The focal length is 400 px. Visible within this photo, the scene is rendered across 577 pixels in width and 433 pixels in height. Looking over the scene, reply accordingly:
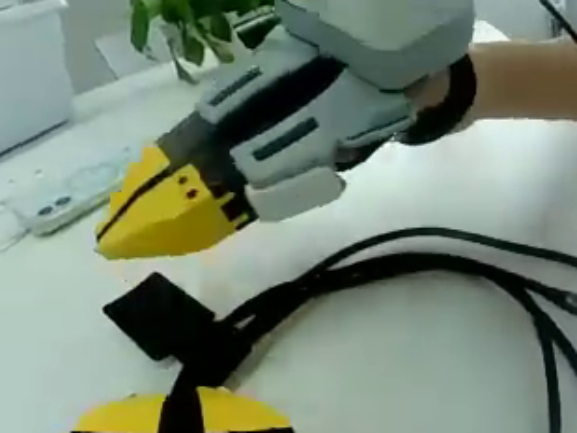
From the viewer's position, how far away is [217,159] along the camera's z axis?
145mm

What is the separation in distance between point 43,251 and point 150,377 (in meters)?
0.157

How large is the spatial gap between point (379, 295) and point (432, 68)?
9.9 centimetres

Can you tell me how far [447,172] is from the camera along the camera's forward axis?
0.889 feet

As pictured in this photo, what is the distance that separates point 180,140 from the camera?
0.158 meters

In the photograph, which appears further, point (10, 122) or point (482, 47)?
point (10, 122)

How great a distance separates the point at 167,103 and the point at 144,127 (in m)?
0.142

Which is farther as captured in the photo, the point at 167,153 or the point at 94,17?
the point at 94,17

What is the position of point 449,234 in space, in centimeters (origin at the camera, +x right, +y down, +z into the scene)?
(8.8, 1.0, 20.0)

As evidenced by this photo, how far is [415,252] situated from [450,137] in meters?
0.182

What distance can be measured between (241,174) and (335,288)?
0.247 ft

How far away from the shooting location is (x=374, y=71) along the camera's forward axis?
13.2cm

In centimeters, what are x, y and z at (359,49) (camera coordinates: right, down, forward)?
(2.8, -5.8, 13.0)

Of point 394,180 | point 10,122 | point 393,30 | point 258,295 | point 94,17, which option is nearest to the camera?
point 393,30

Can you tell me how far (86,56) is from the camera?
9.915ft

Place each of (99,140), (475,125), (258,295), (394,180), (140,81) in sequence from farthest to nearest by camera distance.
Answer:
(140,81) → (99,140) → (475,125) → (394,180) → (258,295)

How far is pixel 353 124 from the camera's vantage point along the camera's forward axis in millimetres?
133

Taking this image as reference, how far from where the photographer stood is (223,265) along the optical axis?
0.685 feet

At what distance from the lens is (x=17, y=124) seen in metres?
0.546

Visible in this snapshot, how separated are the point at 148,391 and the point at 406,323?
0.356ft

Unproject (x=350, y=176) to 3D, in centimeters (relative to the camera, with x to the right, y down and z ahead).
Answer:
(4.6, -2.8, 28.6)

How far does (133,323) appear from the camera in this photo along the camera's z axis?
0.535 feet

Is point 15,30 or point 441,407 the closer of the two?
point 441,407
